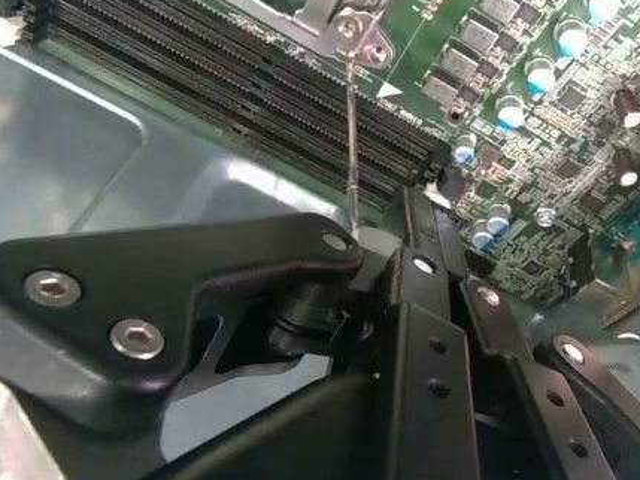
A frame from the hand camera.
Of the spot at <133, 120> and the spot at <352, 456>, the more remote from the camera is the spot at <133, 120>.
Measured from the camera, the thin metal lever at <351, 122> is 20cm away.
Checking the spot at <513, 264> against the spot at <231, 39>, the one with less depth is the spot at <231, 39>.
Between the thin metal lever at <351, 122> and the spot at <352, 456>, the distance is 14cm.
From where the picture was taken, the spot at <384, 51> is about 19cm away.
